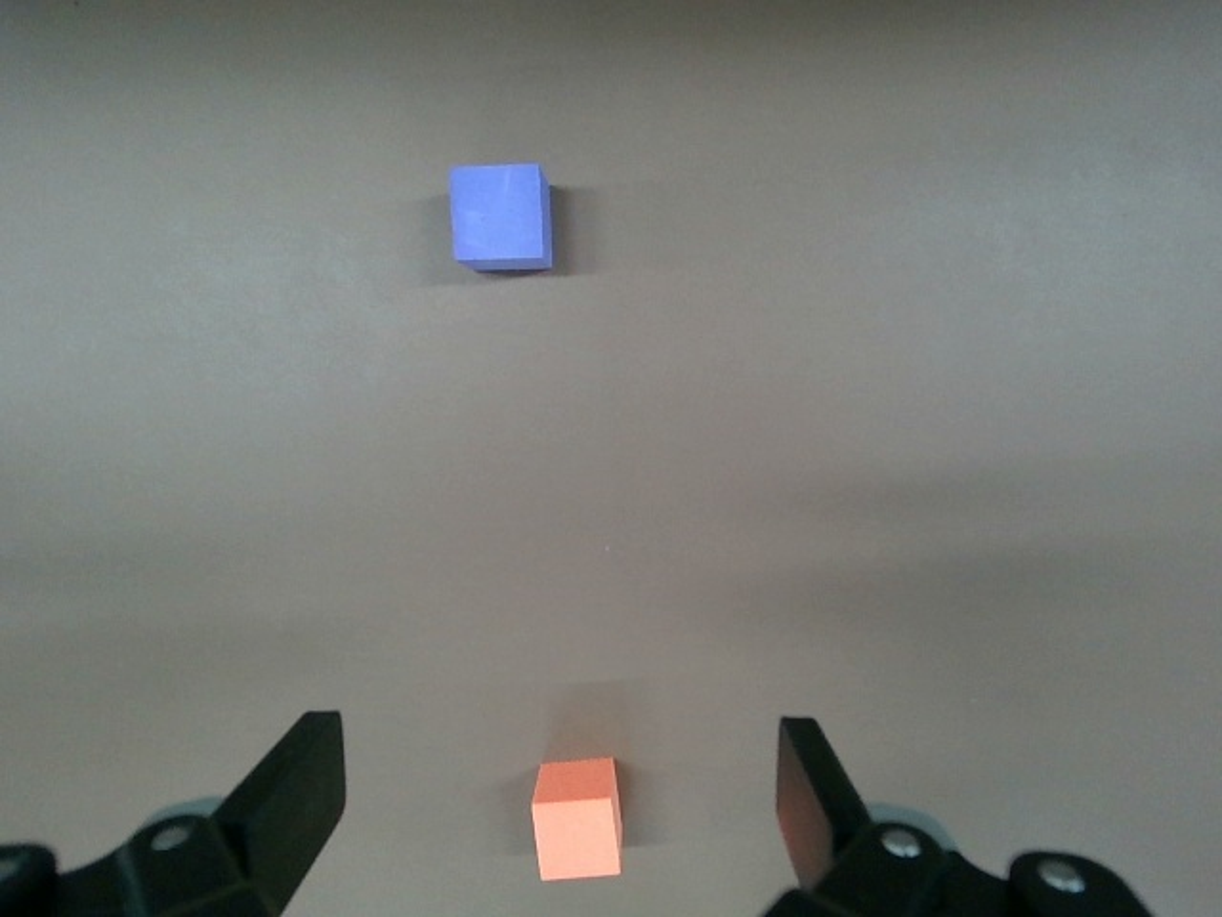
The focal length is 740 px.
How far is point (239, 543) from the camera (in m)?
0.582
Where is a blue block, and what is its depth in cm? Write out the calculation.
Position in the image: (499, 201)
Edges: (451, 217), (550, 217)
Apparent size = 550 − 451 = 99 px
Real size ≈ 6.5 cm
Depth = focal length × real size ÷ apparent size = 740 × 6.5 ÷ 99 = 48.6 cm
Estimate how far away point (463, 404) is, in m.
0.563
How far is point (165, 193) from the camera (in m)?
0.543
